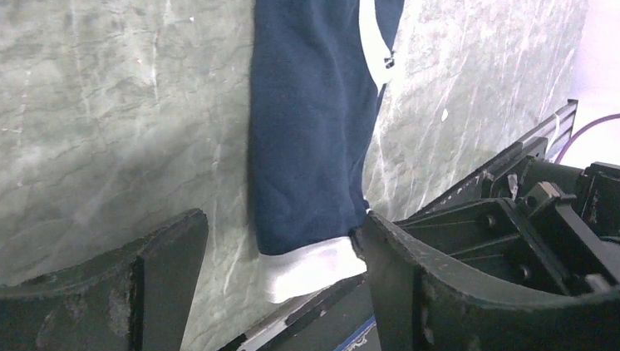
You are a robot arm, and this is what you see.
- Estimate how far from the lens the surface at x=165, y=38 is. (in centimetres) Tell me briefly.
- The distance from the camera to the surface at x=165, y=38 is 12.3 cm.
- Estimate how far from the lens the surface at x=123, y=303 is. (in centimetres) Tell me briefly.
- The distance from the camera to the surface at x=123, y=303 is 8.1 cm.
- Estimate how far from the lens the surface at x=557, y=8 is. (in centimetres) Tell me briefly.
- The distance from the camera to the surface at x=557, y=8 is 42.8 cm.
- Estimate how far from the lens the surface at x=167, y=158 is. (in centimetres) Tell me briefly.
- The distance from the camera to the surface at x=167, y=158 is 13.4 cm.
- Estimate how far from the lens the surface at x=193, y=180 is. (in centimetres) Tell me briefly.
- The distance from the camera to the surface at x=193, y=180 is 14.4 cm.
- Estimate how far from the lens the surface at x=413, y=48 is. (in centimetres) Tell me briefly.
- The distance from the camera to the surface at x=413, y=48 is 23.4 cm.
